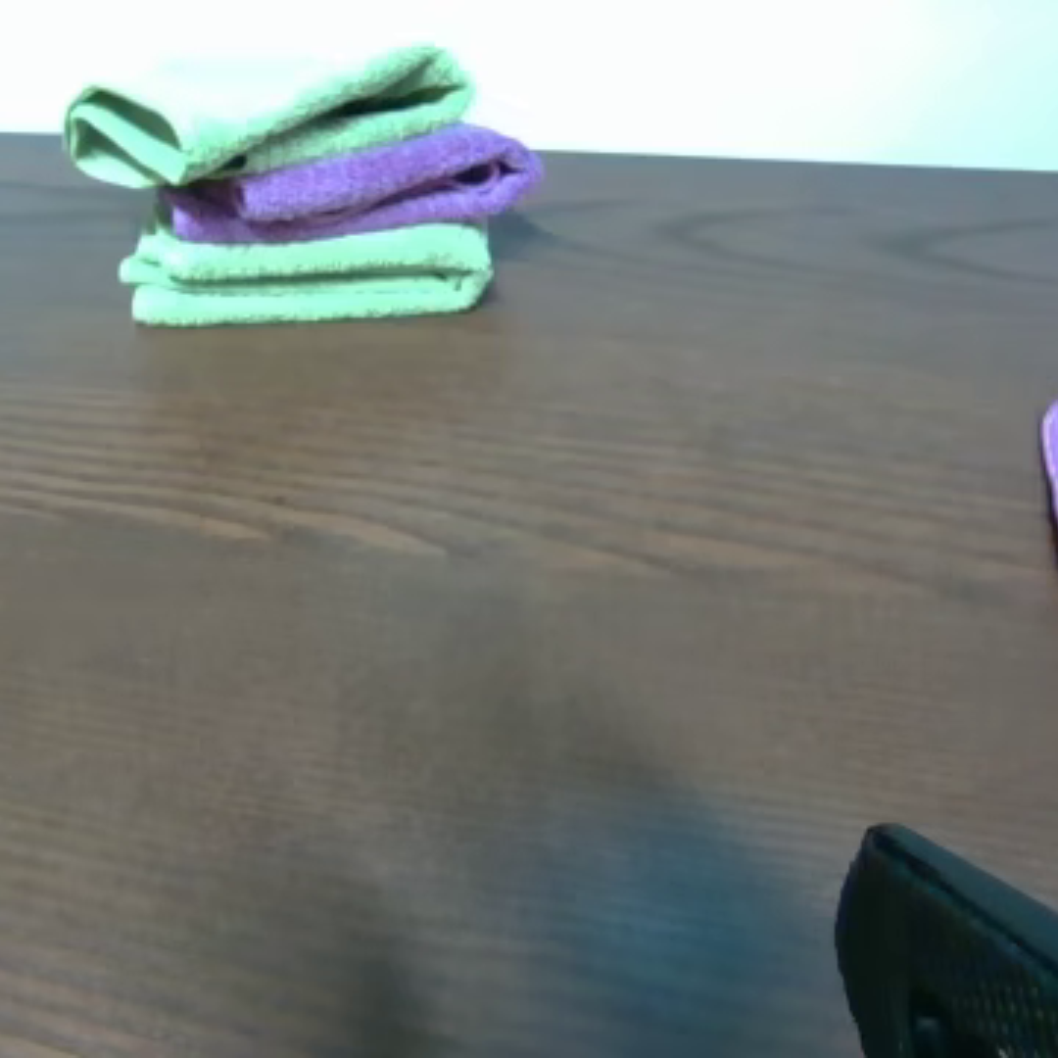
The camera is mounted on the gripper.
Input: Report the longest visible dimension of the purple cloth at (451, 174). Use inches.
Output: Best guess, 6.3 in.
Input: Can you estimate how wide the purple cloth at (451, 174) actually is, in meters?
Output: It measures about 0.031 m.
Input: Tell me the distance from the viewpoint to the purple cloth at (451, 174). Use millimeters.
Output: Depth: 413 mm.
